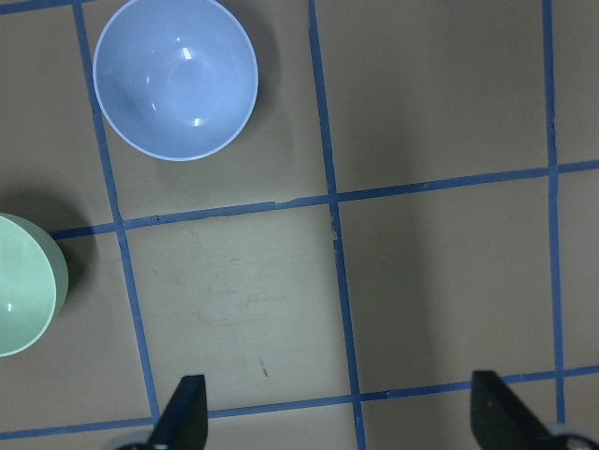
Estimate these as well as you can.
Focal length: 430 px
TCP correction for the blue bowl at (x=175, y=67) - 14.6 centimeters to the left; 18.8 centimeters up.
the blue bowl at (x=175, y=67) distance along gripper axis - 31.1 centimeters.
